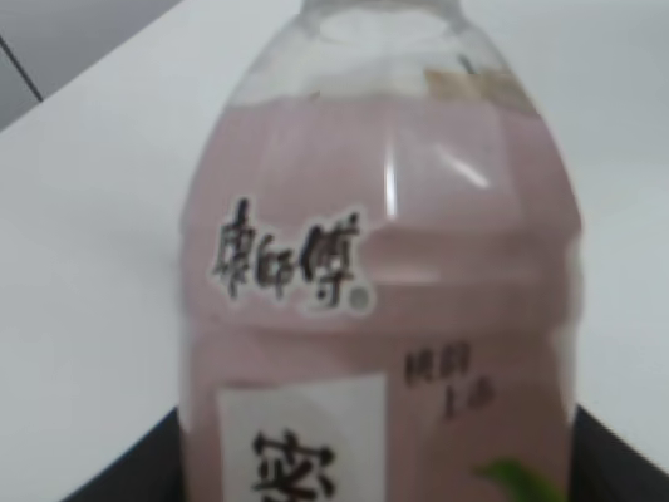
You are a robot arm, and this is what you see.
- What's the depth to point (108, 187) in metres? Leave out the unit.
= 0.367
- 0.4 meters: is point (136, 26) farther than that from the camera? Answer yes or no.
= yes
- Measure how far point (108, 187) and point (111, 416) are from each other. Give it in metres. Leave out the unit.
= 0.161
